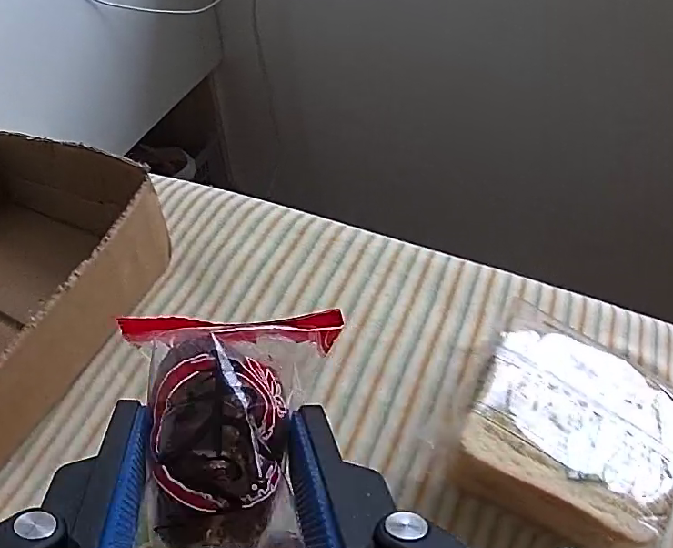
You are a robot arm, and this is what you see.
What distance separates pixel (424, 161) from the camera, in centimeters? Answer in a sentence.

Looking through the camera, pixel (424, 161) is about 72.9cm away.

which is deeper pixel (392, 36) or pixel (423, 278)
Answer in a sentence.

Measured from the camera, the farther of pixel (392, 36) and pixel (423, 278) is pixel (392, 36).

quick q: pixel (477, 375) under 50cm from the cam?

yes

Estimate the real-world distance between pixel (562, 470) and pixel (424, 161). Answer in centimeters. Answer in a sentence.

The estimated distance from pixel (424, 161) to pixel (562, 470) is 56.9cm.

